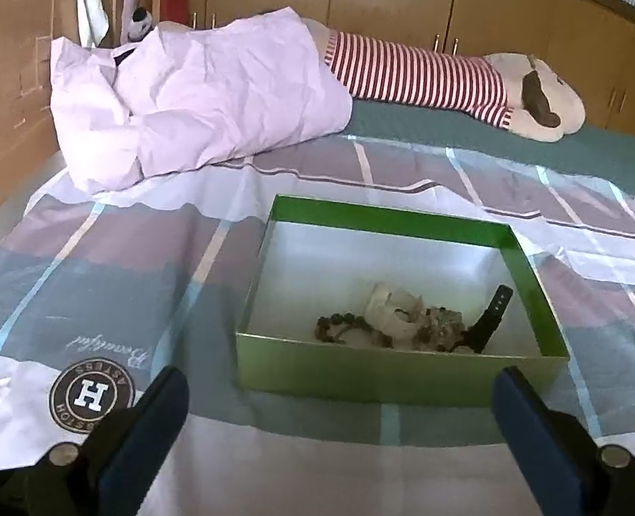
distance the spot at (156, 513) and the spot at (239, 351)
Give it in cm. About 13.9cm
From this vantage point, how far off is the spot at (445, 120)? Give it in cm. About 98.4cm
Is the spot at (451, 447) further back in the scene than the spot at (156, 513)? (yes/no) Yes
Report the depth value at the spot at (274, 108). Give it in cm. About 66.5cm
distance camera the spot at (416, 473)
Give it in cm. About 28.2cm
